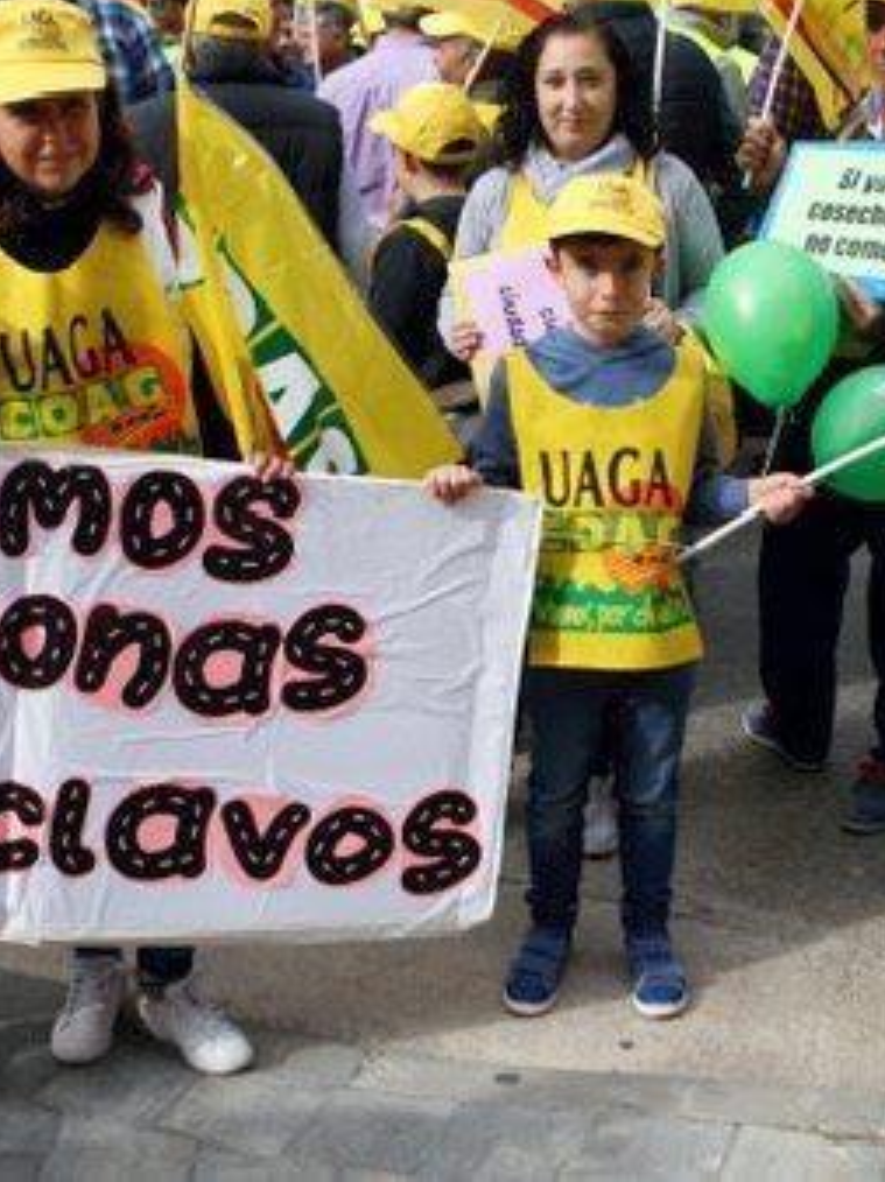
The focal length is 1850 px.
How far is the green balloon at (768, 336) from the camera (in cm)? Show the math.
Opposite edges: (713, 271), (828, 365)
Physical size: about 29.7 cm
Apparent size = sqrt((828 - 713)^2 + (365 - 271)^2) = 149 px
Depth = focal length * physical size / apparent size = 1850 * 29.7 / 149 = 368.8 cm
